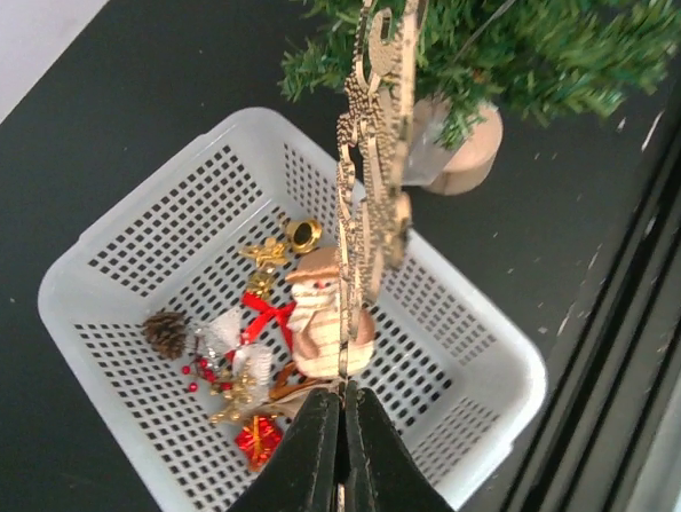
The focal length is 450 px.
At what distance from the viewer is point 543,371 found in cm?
30.7

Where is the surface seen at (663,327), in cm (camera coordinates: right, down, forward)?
(29.4, 6.5, 40.6)

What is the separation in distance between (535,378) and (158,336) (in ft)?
1.067

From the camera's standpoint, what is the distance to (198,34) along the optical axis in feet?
1.903

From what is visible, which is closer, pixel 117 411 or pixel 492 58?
pixel 492 58

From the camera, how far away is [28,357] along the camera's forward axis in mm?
470

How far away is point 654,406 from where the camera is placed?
1.269ft

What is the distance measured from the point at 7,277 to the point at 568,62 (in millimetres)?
580

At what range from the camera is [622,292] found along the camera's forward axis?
0.421m

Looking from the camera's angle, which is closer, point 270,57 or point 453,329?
point 453,329

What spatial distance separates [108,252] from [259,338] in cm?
15.8

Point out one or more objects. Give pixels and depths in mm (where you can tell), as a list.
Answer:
- tree (523, 36): 260 mm
- red gift (258, 441): 374 mm
- basket (503, 356): 331 mm
- pine cone (165, 333): 420 mm
- ornament (371, 196)

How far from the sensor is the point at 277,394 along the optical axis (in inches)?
16.14

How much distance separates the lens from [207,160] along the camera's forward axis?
0.412 m

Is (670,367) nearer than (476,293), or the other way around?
(476,293)

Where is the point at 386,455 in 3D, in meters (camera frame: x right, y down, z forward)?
(0.006, 0.028, 0.064)

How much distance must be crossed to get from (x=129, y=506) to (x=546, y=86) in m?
0.480

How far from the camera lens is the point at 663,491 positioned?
14.41 inches
